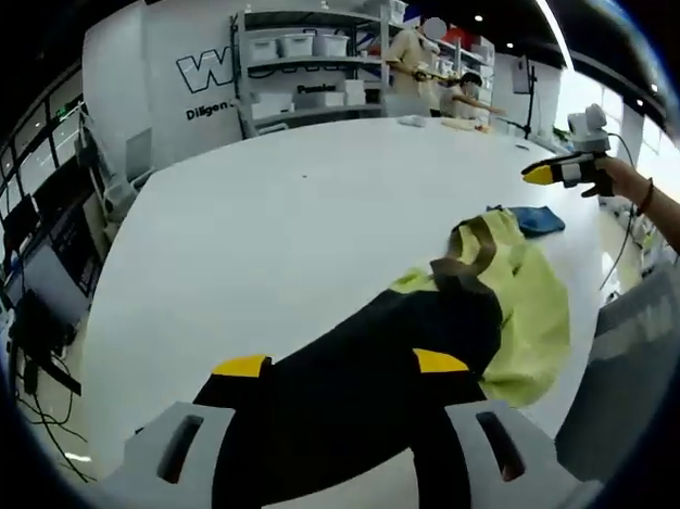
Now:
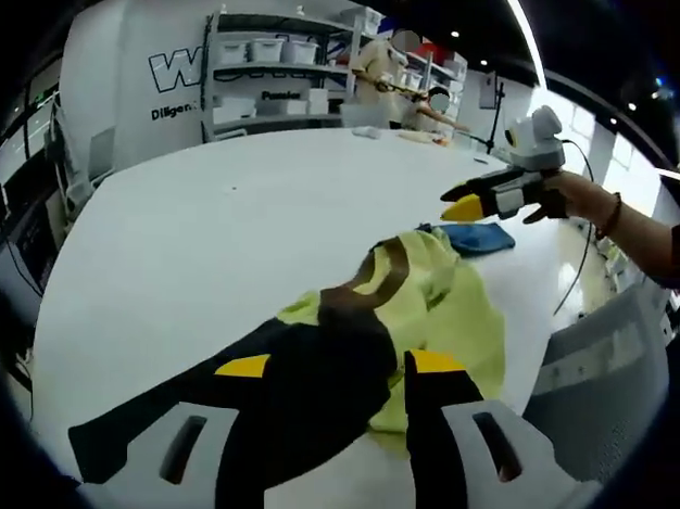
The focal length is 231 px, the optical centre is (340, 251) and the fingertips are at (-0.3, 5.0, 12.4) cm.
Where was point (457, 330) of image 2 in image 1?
[530, 299]
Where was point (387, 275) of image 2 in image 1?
[479, 248]
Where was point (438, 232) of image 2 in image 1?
[508, 213]
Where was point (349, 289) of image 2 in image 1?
[454, 259]
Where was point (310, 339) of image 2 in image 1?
[427, 306]
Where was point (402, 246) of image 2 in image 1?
[485, 224]
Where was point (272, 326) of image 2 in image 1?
[387, 297]
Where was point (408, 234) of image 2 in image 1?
[487, 214]
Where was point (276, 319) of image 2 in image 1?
[390, 290]
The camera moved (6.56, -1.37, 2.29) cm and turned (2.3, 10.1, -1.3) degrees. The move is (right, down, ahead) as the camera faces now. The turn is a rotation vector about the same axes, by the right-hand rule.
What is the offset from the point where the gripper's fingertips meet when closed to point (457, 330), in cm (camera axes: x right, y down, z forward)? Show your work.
In image 1: (530, 299)
Lens distortion: too large to triangulate
Depth: about 21.2 cm
Right of the camera: about 12.4 cm
Down from the camera: about 8.4 cm
From the fingertips = (right, down, depth) - fingertips = (12.4, 8.4, 21.2) - (-0.3, 5.0, 12.4) = (12.7, 3.4, 8.8) cm
Between the fingers? no
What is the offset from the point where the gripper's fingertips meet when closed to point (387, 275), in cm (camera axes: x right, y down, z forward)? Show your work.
In image 1: (479, 248)
Lens distortion: too large to triangulate
Depth: about 22.0 cm
Right of the camera = (x - centre x) * depth / focal length = (387 - 340) * 22.0 / 231 = 4.5 cm
Down from the camera = (y - centre y) * depth / focal length = (275 - 251) * 22.0 / 231 = 2.3 cm
From the fingertips = (right, down, depth) - fingertips = (4.5, 2.3, 22.0) - (-0.3, 5.0, 12.4) = (4.8, -2.7, 9.6) cm
Between the fingers? no
